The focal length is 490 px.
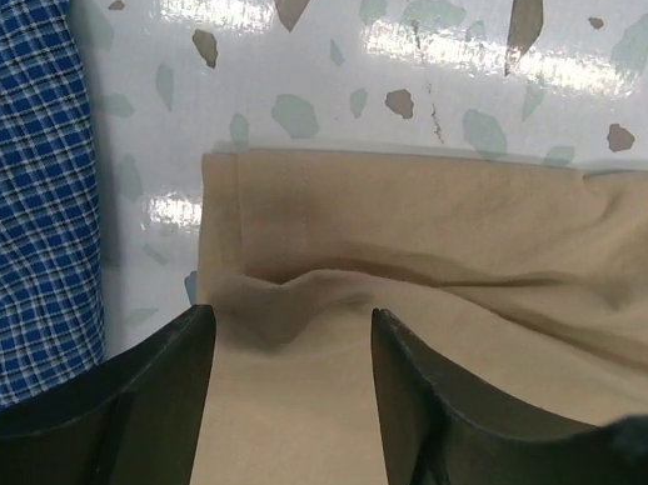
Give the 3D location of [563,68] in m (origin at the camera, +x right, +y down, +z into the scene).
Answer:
(0.080, -0.058, 0.162)

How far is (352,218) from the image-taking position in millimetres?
173

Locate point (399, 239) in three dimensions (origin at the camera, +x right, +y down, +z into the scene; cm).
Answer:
(2.7, -0.1, 17.5)

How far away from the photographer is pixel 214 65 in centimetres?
16.2

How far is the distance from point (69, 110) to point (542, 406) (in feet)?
0.68

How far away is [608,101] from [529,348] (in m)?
0.09

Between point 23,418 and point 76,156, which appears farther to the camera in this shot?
point 76,156

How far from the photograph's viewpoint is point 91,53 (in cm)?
16.0

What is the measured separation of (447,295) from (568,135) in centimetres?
7.0

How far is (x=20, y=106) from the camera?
0.15 meters

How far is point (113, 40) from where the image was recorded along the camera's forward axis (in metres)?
0.16

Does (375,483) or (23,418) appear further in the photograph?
(375,483)

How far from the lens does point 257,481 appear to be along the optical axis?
22.1cm

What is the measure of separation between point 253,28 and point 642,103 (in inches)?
5.30

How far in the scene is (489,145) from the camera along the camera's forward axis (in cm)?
17.1

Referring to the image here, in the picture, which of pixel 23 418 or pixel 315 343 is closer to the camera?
pixel 23 418

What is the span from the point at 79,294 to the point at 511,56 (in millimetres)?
167

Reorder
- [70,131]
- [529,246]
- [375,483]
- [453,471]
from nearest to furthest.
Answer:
[453,471] → [70,131] → [529,246] → [375,483]

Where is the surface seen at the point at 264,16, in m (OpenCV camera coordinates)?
(-0.019, -0.073, 0.157)

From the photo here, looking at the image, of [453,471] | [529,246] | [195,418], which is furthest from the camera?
[529,246]

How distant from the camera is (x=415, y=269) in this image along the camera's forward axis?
0.588 ft

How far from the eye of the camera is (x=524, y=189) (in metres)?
0.17

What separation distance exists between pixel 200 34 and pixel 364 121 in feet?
0.20
